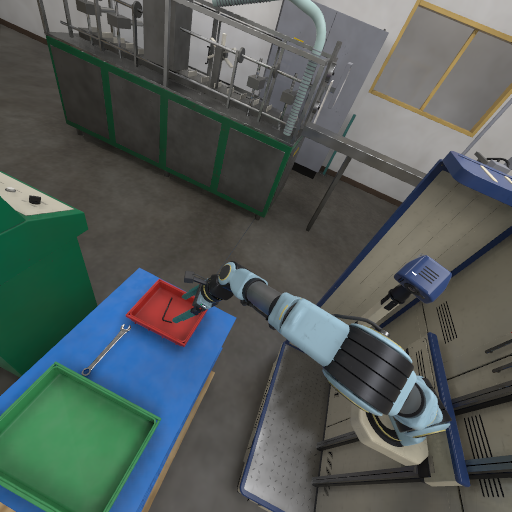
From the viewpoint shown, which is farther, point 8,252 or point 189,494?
point 189,494

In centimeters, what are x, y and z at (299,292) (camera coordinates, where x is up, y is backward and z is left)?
(-31.7, -215.2, -37.8)

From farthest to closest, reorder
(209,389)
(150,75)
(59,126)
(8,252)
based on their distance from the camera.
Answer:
(59,126)
(150,75)
(209,389)
(8,252)

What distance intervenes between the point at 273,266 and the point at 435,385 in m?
1.616

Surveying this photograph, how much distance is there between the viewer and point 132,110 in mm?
2324

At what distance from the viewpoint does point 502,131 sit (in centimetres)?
306.6

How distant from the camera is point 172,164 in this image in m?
2.540

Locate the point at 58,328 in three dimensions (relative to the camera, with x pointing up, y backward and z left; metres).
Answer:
(-0.362, -1.236, 0.986)

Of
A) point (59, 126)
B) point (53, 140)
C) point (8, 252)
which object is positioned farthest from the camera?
point (59, 126)

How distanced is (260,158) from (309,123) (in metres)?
0.547

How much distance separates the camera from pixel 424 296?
0.590 metres

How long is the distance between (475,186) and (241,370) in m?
1.456

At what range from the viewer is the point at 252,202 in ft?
8.170

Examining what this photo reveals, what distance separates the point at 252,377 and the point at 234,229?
138.8 cm

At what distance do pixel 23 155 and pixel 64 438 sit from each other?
280.6 cm

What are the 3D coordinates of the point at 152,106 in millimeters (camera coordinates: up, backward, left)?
(1348, -2233, 933)

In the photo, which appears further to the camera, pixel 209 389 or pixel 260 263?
pixel 260 263

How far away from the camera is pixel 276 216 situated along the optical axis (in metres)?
2.835

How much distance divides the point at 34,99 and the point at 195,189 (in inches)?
94.08

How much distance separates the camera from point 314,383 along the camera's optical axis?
1479 millimetres

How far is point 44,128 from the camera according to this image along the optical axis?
269.7 centimetres

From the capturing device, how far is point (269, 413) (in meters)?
1.301
